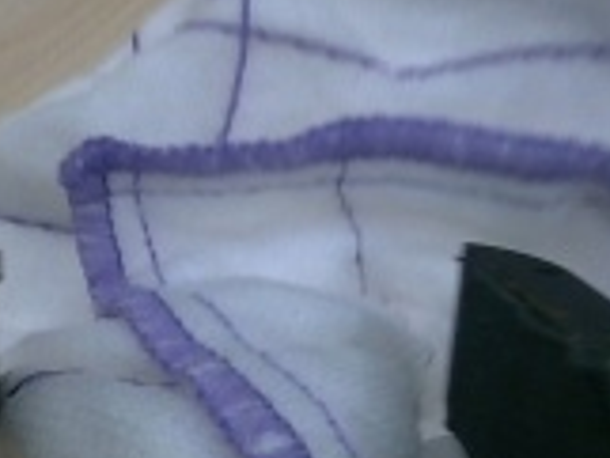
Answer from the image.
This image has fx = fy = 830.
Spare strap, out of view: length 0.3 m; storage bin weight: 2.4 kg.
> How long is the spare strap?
0.3 m
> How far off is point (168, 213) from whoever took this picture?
The camera sees point (168, 213) at a depth of 5.7 in.
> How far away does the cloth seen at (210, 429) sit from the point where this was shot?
The camera's distance to the cloth seen at (210, 429) comes out to 3.6 in.
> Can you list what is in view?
There is a white cloth with purple trim, a dark object and a pale tan surface.
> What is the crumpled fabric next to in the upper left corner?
It is next to a pale, wood-coloured surface.
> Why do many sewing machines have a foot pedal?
It lets the user control the sewing speed while keeping both hands free to guide the fabric.
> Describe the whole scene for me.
A crumpled white cloth with purple edging and thin purple lines fills most of the view. A dark, nearly black object pokes in at the lower right, and a pale wood-coloured surface shows in the top left corner. The picture is rather blurry.
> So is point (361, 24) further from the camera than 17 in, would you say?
no
